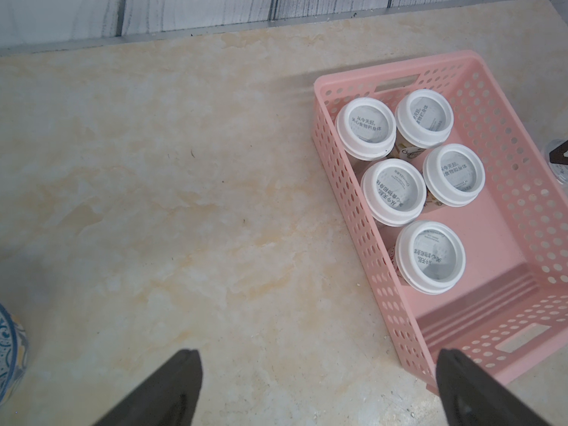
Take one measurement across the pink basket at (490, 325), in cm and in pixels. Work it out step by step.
Actual size ≈ 25.7 cm
Edge pixels: (360, 262), (540, 153)
Size in the image = √((540 − 360)² + (262 − 153)²) = 210 px
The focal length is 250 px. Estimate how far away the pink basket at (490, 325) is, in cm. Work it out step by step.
Distance from the camera = focal length × actual size ÷ size in the image = 250 × 25.7 ÷ 210 = 30.6 cm
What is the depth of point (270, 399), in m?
0.26
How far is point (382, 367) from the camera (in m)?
0.29
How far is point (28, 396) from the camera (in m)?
0.23
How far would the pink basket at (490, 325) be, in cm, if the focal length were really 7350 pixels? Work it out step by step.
Distance from the camera = focal length × actual size ÷ size in the image = 7350 × 25.7 ÷ 210 = 899.5 cm
